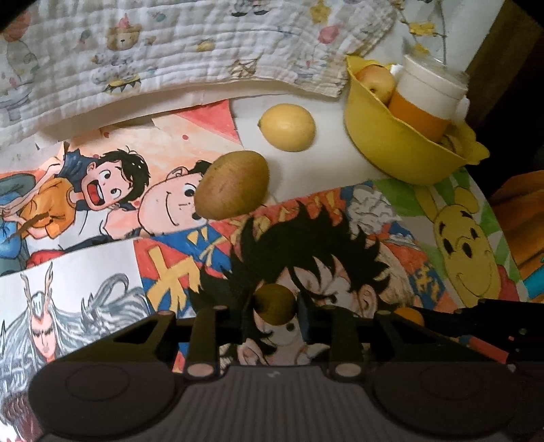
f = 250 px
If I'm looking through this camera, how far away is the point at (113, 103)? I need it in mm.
186 millimeters.
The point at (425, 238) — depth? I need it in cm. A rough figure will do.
27 centimeters.
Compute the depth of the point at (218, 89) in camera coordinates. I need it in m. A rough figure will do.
0.25 meters.
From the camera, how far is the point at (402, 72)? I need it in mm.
221 millimeters.
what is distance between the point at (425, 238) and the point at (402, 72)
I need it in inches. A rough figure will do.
8 inches.
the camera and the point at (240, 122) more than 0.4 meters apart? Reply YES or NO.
NO.
